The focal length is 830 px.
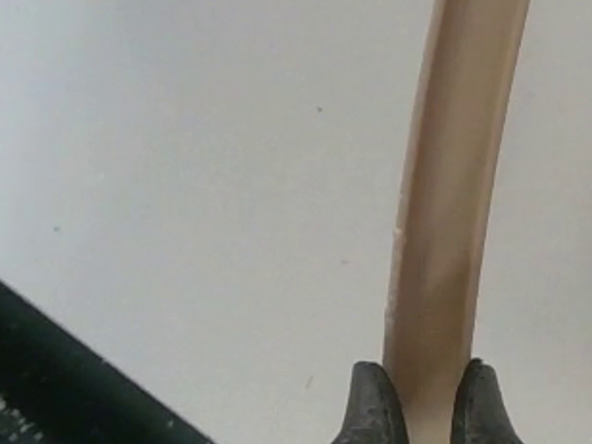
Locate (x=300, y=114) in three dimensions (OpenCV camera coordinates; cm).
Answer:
(0.3, -3.6, 28.5)

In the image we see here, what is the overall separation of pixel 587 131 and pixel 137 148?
0.162 meters

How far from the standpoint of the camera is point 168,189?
0.310m

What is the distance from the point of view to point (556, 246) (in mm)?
243

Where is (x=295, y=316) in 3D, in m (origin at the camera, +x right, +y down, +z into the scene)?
(0.001, 0.032, 0.286)

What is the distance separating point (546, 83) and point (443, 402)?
0.153m

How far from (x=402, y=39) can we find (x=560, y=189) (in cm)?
7.0

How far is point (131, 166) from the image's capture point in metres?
0.318

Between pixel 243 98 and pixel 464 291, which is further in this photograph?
pixel 243 98

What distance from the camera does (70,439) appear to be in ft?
1.088

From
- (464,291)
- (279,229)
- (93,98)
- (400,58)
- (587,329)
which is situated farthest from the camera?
(93,98)

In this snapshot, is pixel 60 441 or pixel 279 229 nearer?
pixel 279 229

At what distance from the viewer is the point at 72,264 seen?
1.086 ft

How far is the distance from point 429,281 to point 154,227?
0.646 feet

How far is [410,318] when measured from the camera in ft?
0.428

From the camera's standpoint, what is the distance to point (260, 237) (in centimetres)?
29.2

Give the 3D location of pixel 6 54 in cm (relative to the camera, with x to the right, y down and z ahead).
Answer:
(-10.7, -6.3, 34.5)

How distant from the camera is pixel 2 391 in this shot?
345 millimetres

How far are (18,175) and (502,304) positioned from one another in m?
0.197

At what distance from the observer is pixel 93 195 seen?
32.6 centimetres

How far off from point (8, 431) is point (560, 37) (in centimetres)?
25.4

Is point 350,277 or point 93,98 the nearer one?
point 350,277

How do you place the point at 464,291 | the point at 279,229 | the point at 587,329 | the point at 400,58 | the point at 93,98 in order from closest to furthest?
the point at 464,291 < the point at 587,329 < the point at 400,58 < the point at 279,229 < the point at 93,98
